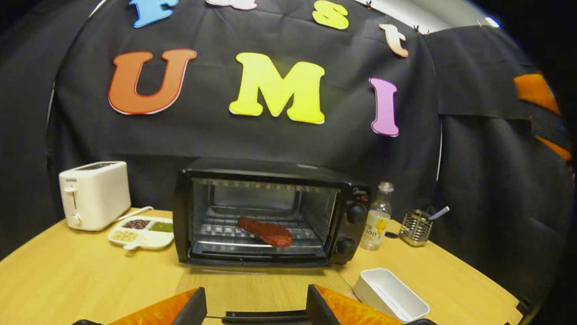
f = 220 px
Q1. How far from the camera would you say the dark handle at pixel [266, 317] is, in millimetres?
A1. 183

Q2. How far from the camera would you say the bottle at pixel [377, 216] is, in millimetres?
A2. 450

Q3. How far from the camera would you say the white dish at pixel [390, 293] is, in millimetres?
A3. 273

